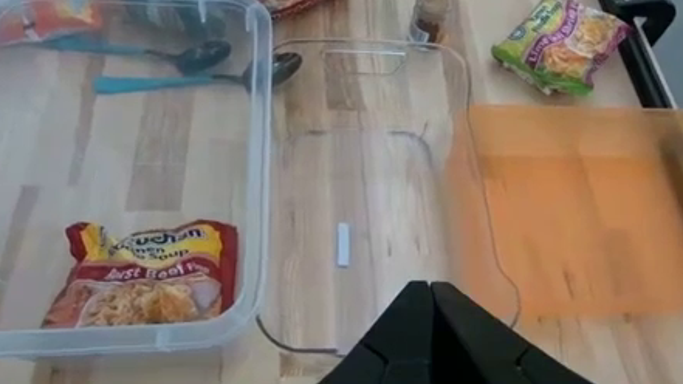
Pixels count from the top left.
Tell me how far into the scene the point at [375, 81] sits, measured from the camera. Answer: About 548 mm.
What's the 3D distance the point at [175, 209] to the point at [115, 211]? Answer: They're about 50 mm apart.
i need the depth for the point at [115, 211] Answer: Roughly 452 mm.
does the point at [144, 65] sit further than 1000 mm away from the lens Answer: no
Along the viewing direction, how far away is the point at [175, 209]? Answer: Roughly 456 mm from the viewpoint.
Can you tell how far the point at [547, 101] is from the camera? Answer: Estimated at 546 mm.
